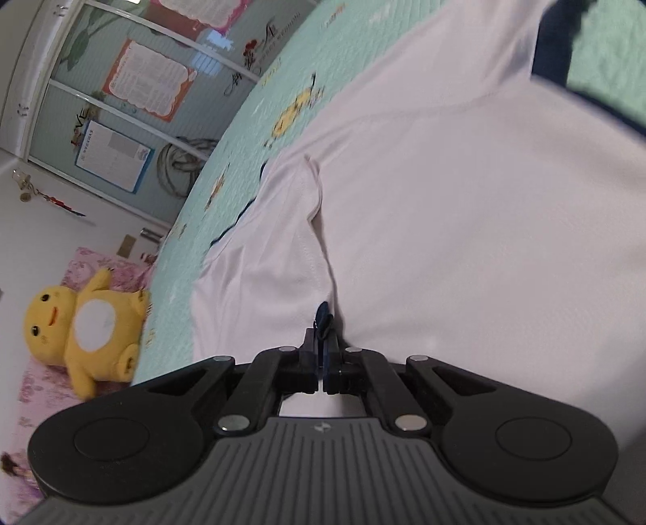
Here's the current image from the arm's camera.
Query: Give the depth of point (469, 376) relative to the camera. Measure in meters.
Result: 0.076m
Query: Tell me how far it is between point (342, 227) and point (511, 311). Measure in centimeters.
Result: 11.1cm
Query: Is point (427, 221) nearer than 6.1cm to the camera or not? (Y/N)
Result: N
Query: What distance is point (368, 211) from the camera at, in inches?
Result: 6.4in
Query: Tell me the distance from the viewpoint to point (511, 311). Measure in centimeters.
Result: 8.2cm
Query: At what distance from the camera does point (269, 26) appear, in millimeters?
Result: 1459mm
